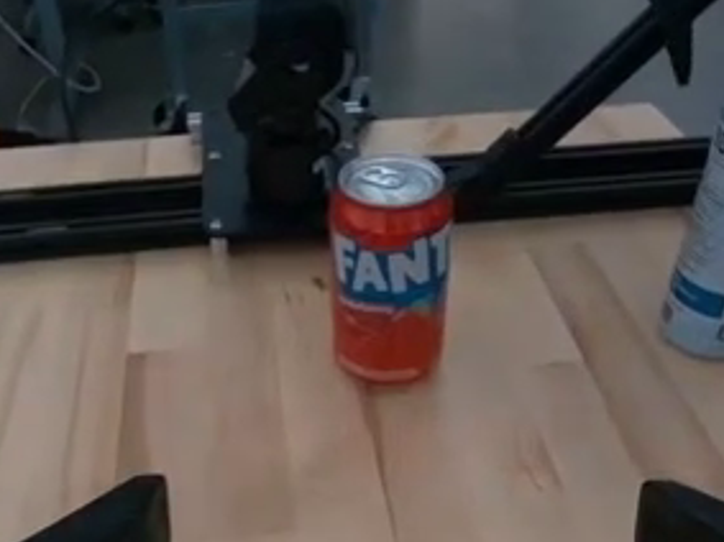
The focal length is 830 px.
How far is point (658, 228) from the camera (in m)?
0.619
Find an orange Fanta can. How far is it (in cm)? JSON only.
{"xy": [387, 269], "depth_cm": 42.7}
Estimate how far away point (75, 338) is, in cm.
52.9
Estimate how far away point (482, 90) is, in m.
2.847
